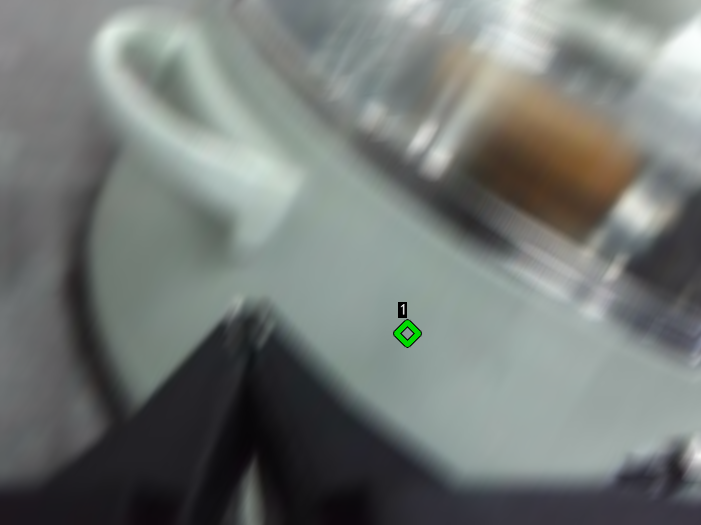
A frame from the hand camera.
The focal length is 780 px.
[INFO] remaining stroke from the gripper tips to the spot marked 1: 3.6 centimetres
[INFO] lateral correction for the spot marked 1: right
